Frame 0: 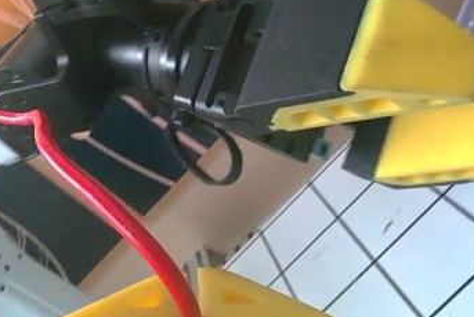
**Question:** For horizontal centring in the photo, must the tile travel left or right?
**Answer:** Left

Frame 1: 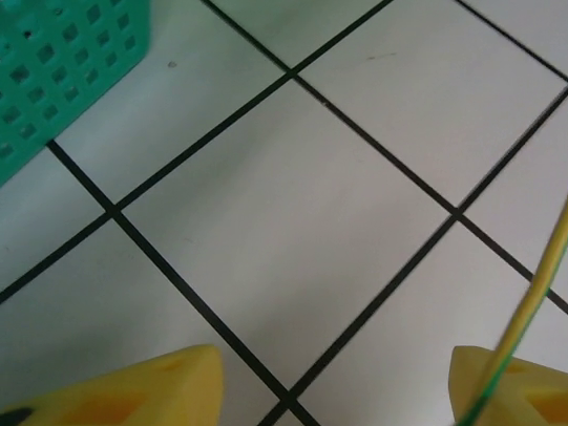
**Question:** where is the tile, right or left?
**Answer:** Right

